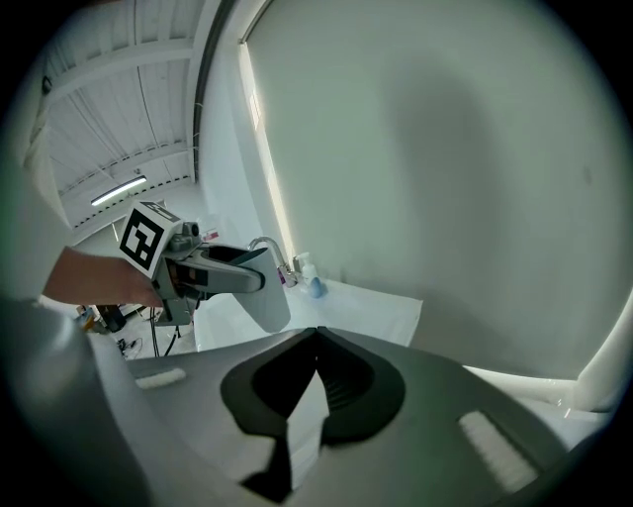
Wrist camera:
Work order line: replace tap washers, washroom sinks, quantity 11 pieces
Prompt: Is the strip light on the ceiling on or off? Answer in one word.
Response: On

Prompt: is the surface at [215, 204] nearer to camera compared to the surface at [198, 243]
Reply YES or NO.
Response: NO.

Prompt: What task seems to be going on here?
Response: Handling a cup at a sink

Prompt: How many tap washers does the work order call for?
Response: 11 pieces

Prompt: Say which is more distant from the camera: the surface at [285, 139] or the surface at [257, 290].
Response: The surface at [285, 139].

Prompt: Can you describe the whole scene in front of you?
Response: A hand-held gripper with a black-and-white marker cube on it is holding a white cup-like object near a white sink with a curved tap. A bottle stands beside the tap, against a plain pale wall. My own gripper's dark jaws are at the bottom of the view, and a white ceiling with a strip light is at the upper left.

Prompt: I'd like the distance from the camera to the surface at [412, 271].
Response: 17.8 inches.

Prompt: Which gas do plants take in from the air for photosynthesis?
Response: Carbon dioxide

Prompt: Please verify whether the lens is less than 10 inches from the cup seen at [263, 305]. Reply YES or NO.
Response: YES.

